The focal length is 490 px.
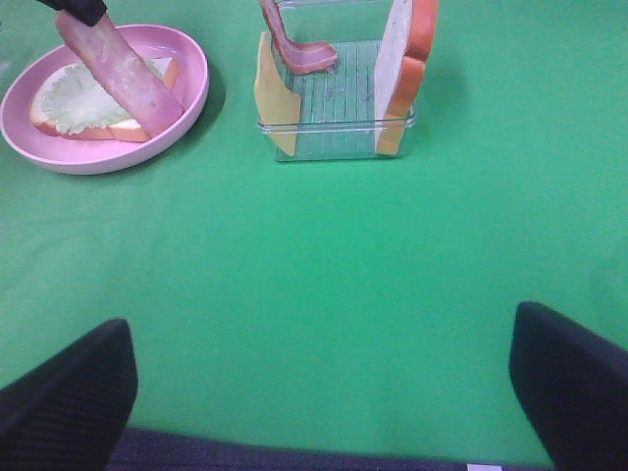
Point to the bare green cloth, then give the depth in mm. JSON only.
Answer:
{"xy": [324, 255], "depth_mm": 383}

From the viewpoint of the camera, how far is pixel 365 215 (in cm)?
40.0

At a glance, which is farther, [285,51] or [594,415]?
[285,51]

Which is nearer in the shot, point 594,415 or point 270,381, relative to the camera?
point 594,415

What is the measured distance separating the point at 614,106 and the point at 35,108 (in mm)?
541

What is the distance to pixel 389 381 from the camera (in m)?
0.325

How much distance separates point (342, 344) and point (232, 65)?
1.076 ft

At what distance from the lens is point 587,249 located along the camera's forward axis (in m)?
0.364

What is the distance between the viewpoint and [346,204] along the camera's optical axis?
40.8cm

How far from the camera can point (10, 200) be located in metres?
0.447

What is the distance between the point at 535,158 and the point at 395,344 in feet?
0.670

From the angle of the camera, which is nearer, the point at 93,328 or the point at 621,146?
the point at 93,328

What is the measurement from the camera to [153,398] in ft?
1.099

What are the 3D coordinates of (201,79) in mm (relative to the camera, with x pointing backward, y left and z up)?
(-484, 110, 136)

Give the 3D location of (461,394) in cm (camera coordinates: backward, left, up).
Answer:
(-31.6, -9.4, -11.3)

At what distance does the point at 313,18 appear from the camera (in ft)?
1.815

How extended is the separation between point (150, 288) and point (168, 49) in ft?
0.931

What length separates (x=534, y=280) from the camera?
1.162 feet
